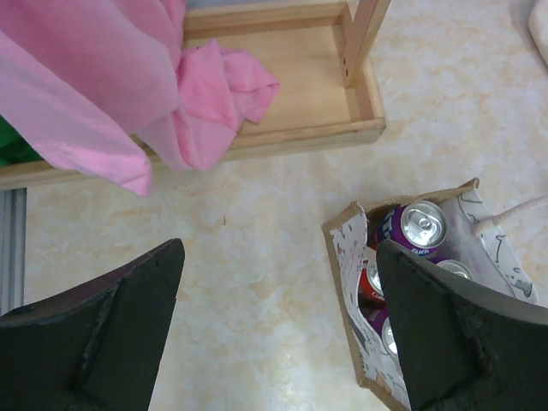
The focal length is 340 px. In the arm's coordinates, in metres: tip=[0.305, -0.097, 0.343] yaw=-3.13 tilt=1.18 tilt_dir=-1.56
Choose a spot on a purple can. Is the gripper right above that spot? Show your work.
Purple can: pixel (419, 226)
Where the gripper would land: (280, 291)
Offset right in the picture ≈ 0.154 m
Offset up in the picture ≈ 0.063 m
Picture right, in the arm's axes = (cos(yaw), sin(yaw)) = (cos(-3.13), sin(-3.13)) = (-1.000, -0.012)
Picture up, in the arm's axes = (-sin(yaw), cos(yaw)) = (0.012, -1.000)
Move = offset right × picture right + offset up × picture up = 0.154 × (-1.000, -0.012) + 0.063 × (0.012, -1.000) = (-0.153, -0.065) m
Goal = tip + move = (0.305, -0.097) + (-0.153, -0.065) = (0.152, -0.162) m
Length of the move = √((-0.153)² + (-0.065)²) = 0.166 m
Lined up (within 0.02 m)? 0.166 ≥ 0.02, so no
